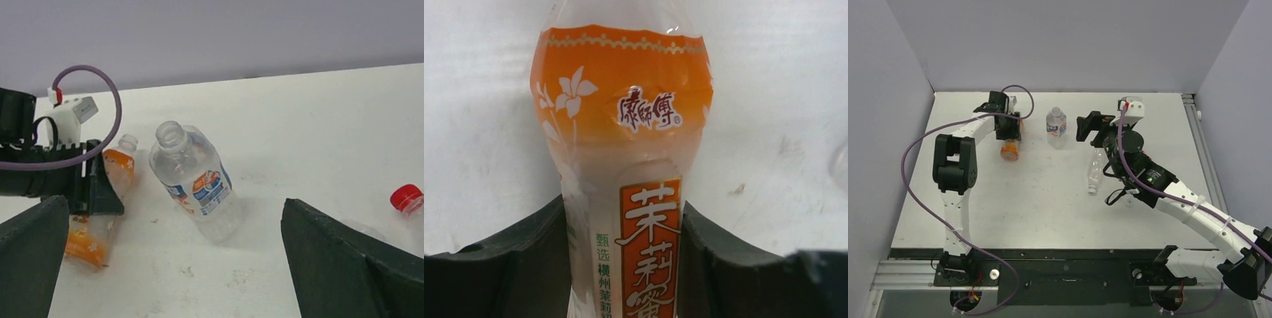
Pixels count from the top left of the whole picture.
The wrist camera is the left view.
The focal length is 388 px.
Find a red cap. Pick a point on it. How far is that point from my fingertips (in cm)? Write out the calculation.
Where the fingertips would meet: pixel (174, 204), depth: about 14.9 cm
Red cap: pixel (407, 197), depth: about 41.7 cm
Forward = object depth - fingertip depth = 41.7 - 14.9 = 26.8 cm
Right of the fingertips: about 24.9 cm
Down from the fingertips: about 2.6 cm
Total distance = sqrt(forward^2 + right^2 + down^2) = sqrt(26.8^2 + 24.9^2 + 2.6^2) = 36.7 cm
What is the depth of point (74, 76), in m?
0.78
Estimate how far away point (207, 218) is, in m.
0.45
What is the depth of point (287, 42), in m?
0.60
